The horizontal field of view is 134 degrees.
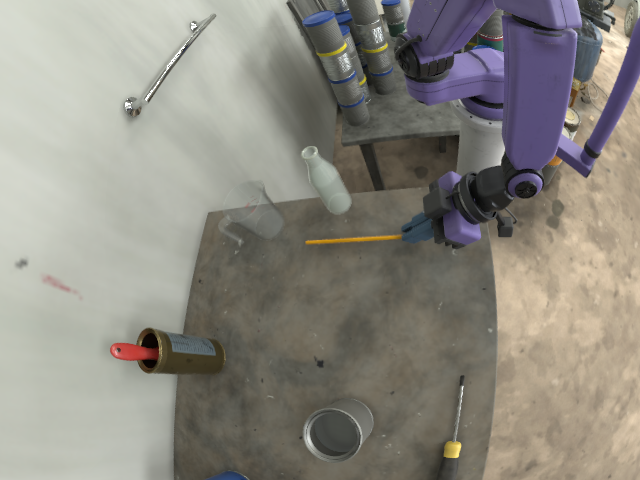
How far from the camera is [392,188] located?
5.060ft

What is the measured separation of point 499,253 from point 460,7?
1312 mm

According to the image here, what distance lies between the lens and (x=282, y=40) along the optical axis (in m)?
1.124

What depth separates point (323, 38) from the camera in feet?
2.256

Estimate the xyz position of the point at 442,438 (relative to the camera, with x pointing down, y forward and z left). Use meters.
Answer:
(0.311, 0.321, -0.192)

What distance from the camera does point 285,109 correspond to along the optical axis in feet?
3.764

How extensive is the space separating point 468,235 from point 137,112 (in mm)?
653

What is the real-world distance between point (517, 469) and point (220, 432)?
4.487 feet

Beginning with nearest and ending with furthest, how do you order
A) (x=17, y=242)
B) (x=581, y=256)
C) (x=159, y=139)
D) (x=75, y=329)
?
1. (x=17, y=242)
2. (x=75, y=329)
3. (x=159, y=139)
4. (x=581, y=256)

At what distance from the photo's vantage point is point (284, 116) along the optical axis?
3.728ft

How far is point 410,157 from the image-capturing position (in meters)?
1.579

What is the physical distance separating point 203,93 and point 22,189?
0.552 m

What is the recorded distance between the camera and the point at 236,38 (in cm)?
77.9

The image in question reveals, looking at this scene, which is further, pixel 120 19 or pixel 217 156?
pixel 217 156

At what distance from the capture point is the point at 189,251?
2.040ft

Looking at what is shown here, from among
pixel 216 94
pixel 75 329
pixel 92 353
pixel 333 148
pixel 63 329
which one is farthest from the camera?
pixel 333 148

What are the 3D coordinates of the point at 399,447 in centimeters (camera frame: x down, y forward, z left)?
(33.2, 33.8, -12.7)

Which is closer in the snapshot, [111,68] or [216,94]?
[111,68]

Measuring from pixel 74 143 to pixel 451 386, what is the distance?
762 mm

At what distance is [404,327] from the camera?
41.7 cm

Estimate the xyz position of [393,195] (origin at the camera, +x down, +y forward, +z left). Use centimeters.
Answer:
(-8.6, 51.5, -14.3)

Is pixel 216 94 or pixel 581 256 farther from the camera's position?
pixel 581 256

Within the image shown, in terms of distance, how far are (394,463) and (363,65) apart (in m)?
1.319
